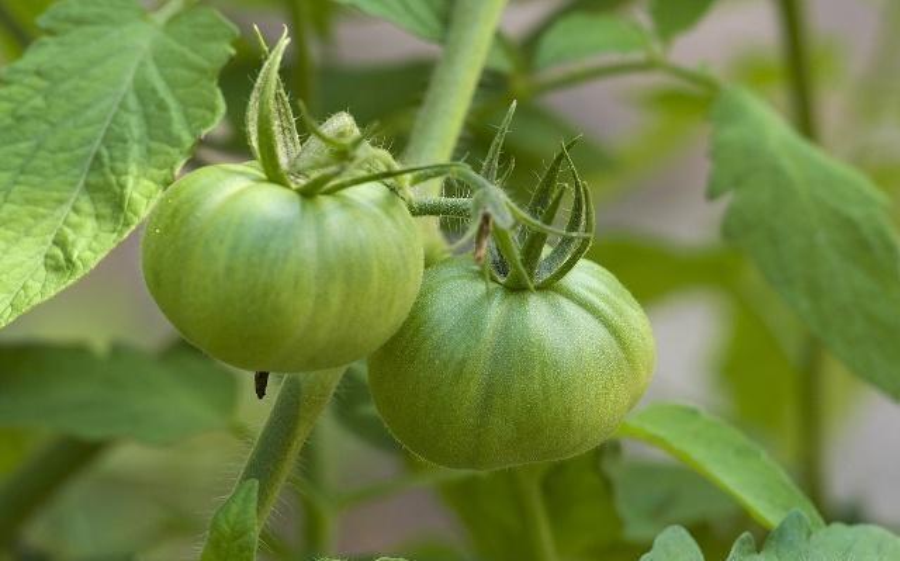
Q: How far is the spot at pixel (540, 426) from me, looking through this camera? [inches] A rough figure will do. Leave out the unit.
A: 18
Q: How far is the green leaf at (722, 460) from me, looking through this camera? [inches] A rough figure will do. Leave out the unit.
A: 22
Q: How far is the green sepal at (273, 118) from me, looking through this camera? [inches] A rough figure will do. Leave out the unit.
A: 17
